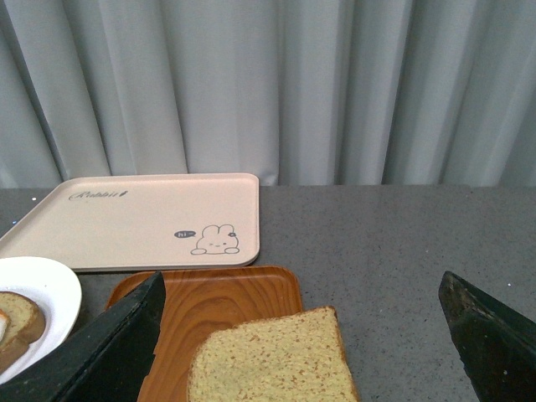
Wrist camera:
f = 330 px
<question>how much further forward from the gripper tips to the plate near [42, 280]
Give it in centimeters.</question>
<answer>23.0</answer>
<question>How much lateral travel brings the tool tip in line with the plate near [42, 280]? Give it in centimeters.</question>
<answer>left by 28.8</answer>
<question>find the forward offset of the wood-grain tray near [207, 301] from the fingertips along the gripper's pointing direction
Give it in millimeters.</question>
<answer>210</answer>
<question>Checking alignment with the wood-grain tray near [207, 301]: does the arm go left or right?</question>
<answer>left</answer>
